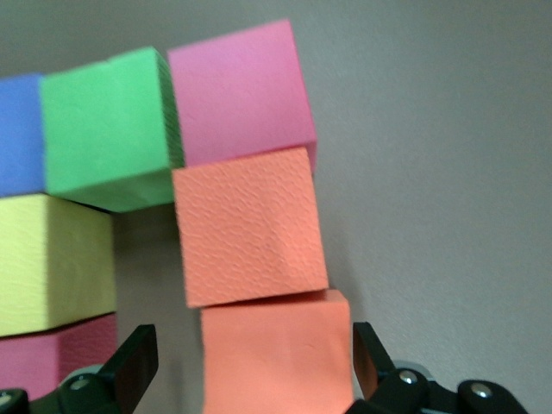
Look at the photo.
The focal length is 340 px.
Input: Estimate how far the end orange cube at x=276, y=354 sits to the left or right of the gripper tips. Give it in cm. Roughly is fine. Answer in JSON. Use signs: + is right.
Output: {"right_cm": 1}
